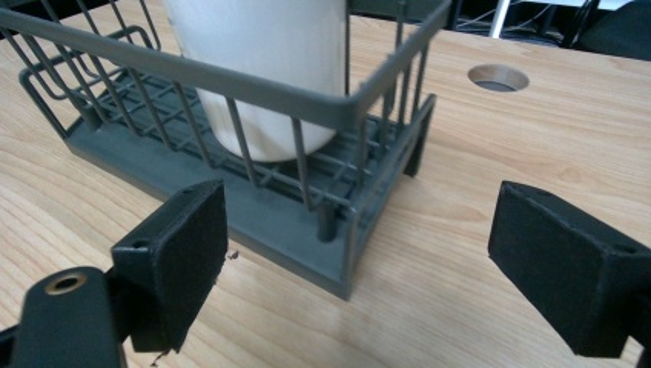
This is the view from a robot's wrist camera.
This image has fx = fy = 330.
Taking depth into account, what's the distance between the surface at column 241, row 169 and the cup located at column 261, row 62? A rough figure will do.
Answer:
The cup located at column 261, row 62 lies at a distance from the surface at column 241, row 169 of about 0.08 metres.
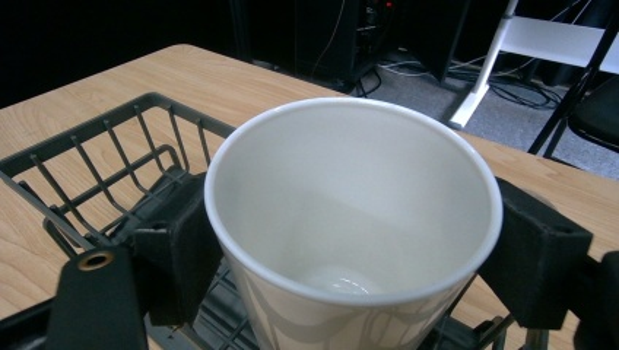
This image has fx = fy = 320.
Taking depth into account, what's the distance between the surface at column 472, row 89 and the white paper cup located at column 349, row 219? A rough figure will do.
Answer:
The white paper cup located at column 349, row 219 lies at a distance from the surface at column 472, row 89 of about 1.75 metres.
